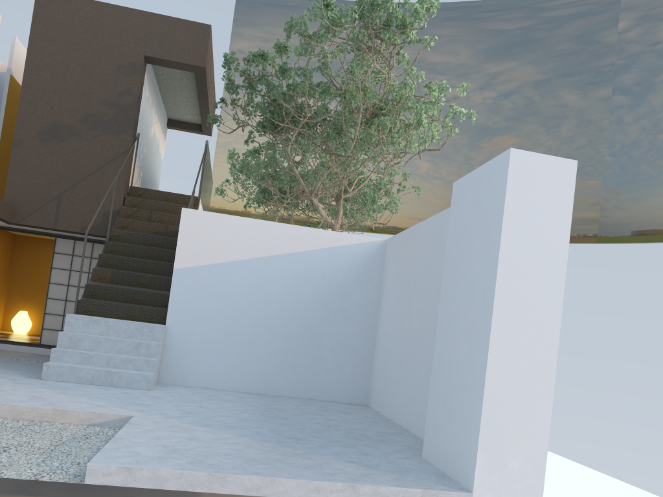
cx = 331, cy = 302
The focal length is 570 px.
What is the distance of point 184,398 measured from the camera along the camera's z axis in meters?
6.17

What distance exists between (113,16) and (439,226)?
6.98 metres

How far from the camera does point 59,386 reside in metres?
5.90

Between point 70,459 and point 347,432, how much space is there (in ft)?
8.05

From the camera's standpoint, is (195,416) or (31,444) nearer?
(31,444)

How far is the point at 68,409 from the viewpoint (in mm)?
4740

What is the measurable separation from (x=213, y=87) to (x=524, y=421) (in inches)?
401

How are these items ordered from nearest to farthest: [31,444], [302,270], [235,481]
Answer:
[235,481] < [31,444] < [302,270]

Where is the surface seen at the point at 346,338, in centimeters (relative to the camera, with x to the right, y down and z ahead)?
(19, 48, 761)

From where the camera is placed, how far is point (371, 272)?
7.70 meters

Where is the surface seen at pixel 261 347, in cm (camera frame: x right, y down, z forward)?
(-90, 59, 741)

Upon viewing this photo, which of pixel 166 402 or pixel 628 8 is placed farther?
pixel 628 8

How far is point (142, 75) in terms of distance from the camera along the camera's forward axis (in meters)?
9.44

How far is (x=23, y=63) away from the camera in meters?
11.4

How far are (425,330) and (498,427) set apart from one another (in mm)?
2156

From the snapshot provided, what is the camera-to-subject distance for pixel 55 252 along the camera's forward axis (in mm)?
9720

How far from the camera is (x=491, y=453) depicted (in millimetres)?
3654

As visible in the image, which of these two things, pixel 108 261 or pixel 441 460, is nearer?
pixel 441 460

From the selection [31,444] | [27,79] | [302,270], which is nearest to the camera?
[31,444]

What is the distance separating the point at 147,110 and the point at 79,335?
5.29 metres

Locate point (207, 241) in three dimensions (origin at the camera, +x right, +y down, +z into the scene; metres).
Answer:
(-1.59, -0.78, 7.33)

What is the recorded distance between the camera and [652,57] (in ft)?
58.2

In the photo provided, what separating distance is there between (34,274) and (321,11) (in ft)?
29.2
